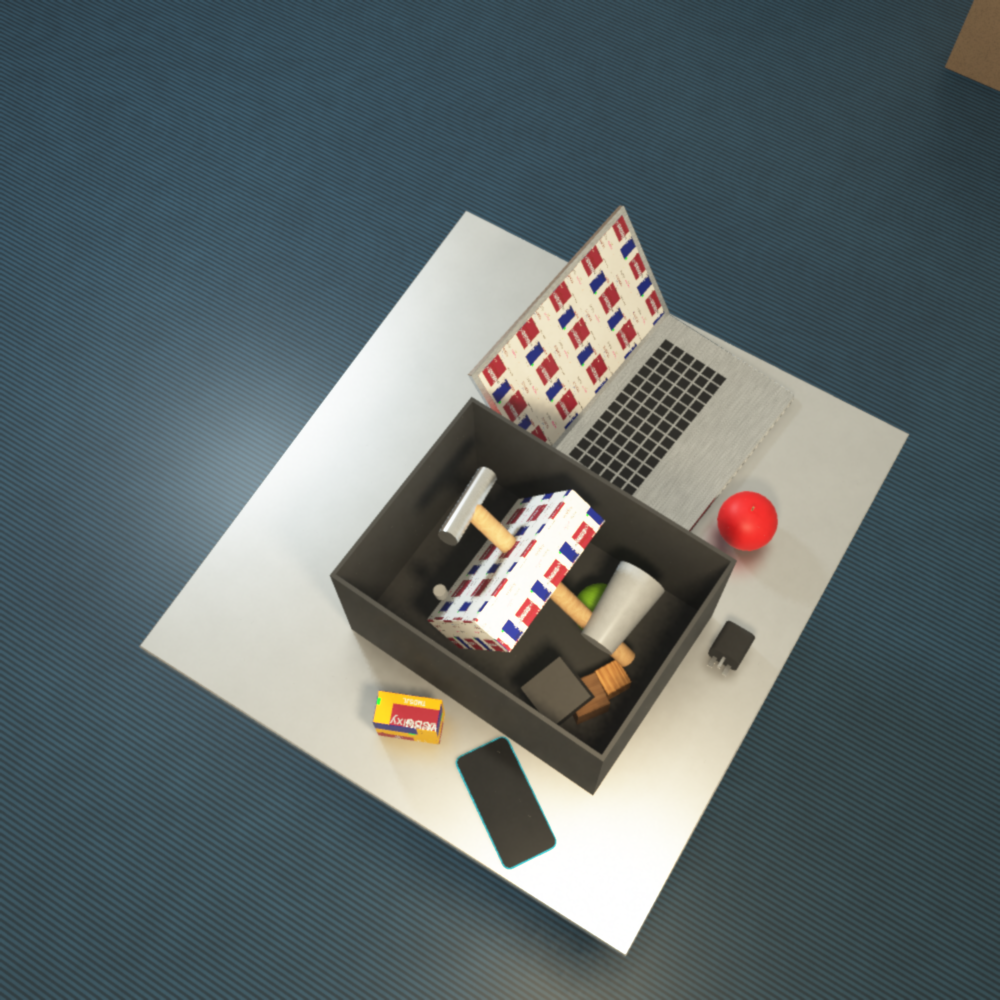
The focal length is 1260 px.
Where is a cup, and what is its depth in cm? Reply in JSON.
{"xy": [621, 607], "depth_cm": 161.8}
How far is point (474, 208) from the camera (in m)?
2.938
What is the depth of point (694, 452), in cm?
183.6
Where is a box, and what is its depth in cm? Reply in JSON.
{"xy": [517, 572], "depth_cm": 153.2}
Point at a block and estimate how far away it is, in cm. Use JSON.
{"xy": [613, 679], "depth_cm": 167.7}
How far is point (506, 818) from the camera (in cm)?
163.8
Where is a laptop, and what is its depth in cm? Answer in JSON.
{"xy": [629, 382], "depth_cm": 188.3}
